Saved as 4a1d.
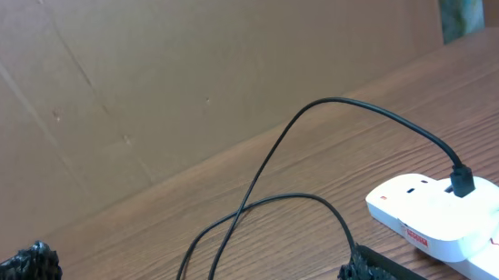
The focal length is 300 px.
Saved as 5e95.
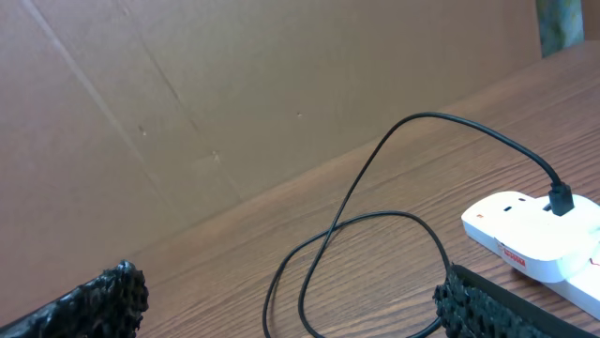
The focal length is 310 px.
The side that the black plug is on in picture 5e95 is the right.
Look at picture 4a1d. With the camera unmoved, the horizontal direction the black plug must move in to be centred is left.
